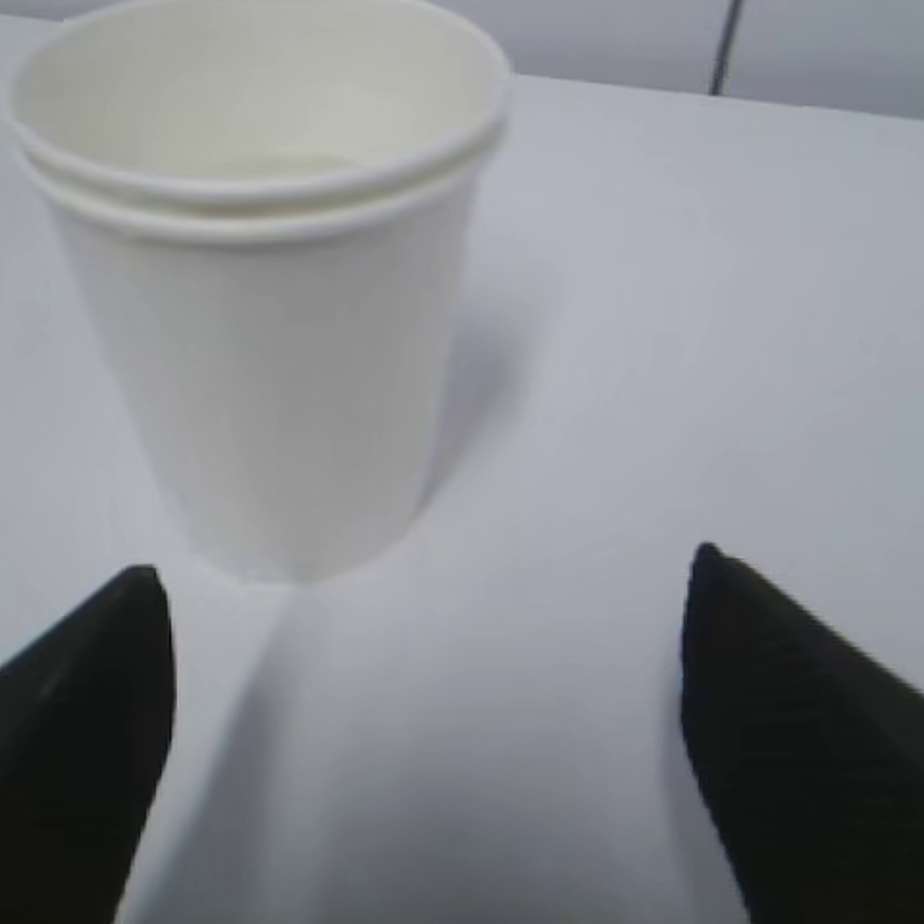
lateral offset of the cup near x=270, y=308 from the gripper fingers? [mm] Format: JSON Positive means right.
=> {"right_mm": -21}
